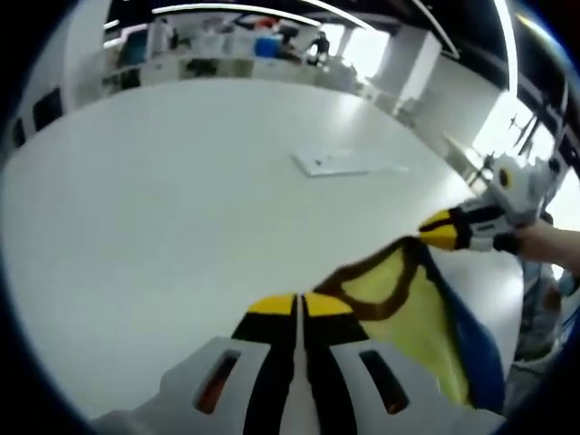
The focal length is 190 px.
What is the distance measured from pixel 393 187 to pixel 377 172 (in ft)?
0.136

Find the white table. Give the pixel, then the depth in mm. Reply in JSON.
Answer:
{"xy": [163, 199], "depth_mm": 176}

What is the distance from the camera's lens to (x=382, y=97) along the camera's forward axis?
2.897 meters

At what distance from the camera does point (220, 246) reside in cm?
16.5

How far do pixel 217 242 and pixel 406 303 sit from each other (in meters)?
0.200

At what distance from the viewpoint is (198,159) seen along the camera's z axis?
9.08 inches

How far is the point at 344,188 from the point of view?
27.1 centimetres

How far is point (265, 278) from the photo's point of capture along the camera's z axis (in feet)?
0.516

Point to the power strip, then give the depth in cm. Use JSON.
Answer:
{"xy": [350, 161], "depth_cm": 33.3}

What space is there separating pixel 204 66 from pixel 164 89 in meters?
4.070

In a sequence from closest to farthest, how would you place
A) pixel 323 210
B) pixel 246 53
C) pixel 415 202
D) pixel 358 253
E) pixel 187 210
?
pixel 187 210 → pixel 358 253 → pixel 323 210 → pixel 415 202 → pixel 246 53

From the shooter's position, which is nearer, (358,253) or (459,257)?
(358,253)

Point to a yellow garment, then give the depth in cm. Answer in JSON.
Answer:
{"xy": [408, 308], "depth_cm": 15.9}

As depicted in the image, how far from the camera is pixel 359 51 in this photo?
3597 mm

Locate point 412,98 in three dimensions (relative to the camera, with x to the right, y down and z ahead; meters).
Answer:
(2.386, -2.357, 2.961)

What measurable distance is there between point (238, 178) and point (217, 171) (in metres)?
0.030

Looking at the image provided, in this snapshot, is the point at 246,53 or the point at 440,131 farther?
the point at 440,131

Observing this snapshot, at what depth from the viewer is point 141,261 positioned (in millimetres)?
127

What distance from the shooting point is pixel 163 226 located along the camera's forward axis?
157 mm

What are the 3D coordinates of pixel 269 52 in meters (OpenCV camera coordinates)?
(-0.305, -1.737, 1.547)
